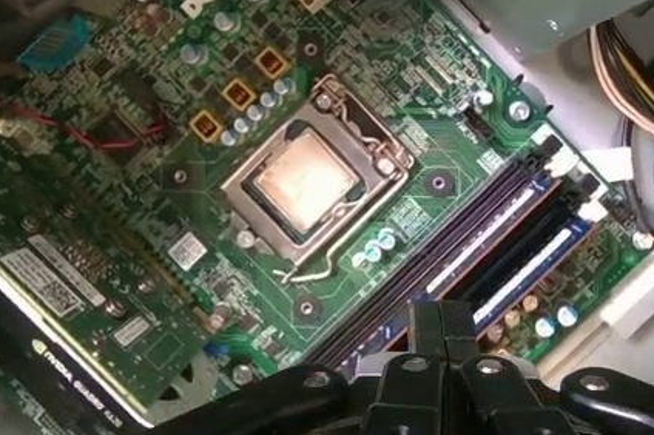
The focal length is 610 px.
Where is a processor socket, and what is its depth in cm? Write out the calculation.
Location: (332, 165)
Edge pixels: (263, 241), (377, 119)
Size in the image = √((377 - 263)² + (241 - 119)²) = 167 px
True size ≈ 6.7 cm
Depth = focal length · true size / size in the image = 610 · 6.7 / 167 = 24.5 cm
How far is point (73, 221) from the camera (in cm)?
22.6
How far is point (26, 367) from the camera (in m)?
0.245
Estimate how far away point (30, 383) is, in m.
0.247
